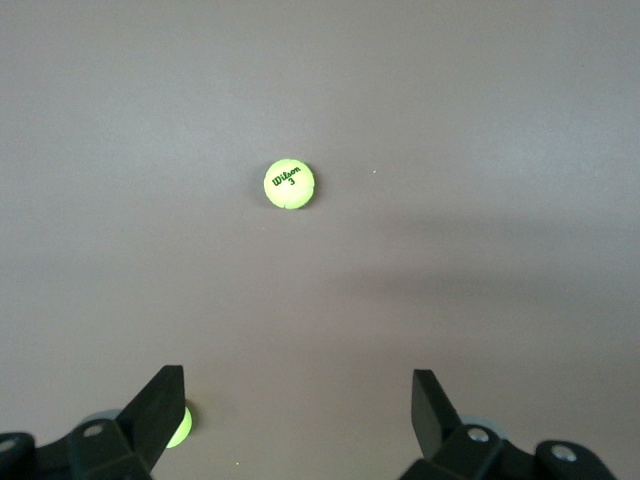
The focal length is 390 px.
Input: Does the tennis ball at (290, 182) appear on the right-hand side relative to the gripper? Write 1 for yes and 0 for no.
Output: 0
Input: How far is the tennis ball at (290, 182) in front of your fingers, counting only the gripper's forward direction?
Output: About 0.351 m along the axis.
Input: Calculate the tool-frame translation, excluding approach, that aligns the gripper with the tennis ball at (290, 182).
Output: Move the gripper 0.033 m left and 0.112 m up.
